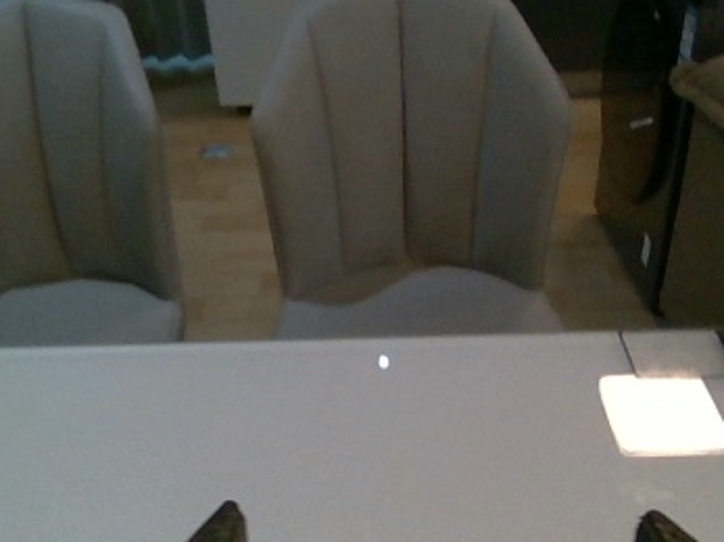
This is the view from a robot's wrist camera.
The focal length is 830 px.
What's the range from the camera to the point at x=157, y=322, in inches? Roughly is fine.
51in
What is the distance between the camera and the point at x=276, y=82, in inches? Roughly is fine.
47in
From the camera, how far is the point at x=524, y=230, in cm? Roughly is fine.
127cm
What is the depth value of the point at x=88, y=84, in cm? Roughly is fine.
122cm
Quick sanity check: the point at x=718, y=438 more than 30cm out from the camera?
yes
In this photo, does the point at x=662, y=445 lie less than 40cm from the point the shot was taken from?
no
